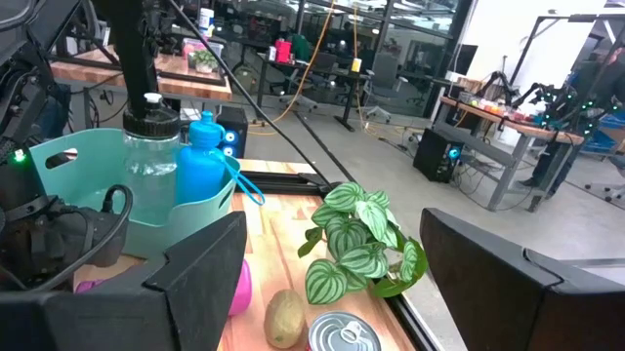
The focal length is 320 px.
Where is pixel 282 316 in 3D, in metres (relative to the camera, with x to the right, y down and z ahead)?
(-0.033, 0.166, 0.374)

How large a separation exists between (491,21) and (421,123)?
1684 mm

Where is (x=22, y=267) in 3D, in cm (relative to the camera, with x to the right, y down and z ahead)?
(-24.6, 7.9, 26.9)

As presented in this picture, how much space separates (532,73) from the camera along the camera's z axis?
382.7 centimetres

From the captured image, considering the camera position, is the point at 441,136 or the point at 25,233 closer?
the point at 25,233

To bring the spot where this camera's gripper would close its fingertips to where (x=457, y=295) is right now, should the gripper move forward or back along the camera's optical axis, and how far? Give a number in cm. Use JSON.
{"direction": "back", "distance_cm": 2.3}

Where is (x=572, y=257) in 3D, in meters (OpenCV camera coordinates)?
(2.054, 0.644, 2.459)

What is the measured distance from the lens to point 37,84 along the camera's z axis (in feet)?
0.813

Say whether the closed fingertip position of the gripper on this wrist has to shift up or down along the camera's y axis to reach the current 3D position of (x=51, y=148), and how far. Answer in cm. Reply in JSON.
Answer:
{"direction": "up", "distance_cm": 6.0}

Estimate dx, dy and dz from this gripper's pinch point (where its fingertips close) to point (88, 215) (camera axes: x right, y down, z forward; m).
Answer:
(-0.227, 0.021, 0.197)

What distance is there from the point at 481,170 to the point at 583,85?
1104 mm

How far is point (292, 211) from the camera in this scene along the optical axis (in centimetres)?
66.6

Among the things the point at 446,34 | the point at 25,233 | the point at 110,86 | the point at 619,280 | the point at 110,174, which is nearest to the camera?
the point at 25,233

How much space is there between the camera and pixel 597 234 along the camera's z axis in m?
2.957

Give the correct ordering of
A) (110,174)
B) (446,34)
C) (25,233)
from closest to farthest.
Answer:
(25,233) → (110,174) → (446,34)

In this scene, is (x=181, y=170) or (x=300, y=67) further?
(x=300, y=67)

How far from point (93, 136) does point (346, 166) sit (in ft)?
9.390

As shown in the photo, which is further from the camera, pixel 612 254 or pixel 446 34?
pixel 446 34

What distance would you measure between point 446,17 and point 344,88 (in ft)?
6.223

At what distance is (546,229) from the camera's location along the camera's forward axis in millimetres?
2833

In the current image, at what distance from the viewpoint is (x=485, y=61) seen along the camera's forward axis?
4.351 metres

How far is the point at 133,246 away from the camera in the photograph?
17.27 inches

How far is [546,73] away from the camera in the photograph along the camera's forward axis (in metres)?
3.674

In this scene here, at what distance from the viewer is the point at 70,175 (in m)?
0.513

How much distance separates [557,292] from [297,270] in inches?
18.57

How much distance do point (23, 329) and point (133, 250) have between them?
470 mm

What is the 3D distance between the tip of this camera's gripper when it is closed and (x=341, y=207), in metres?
0.354
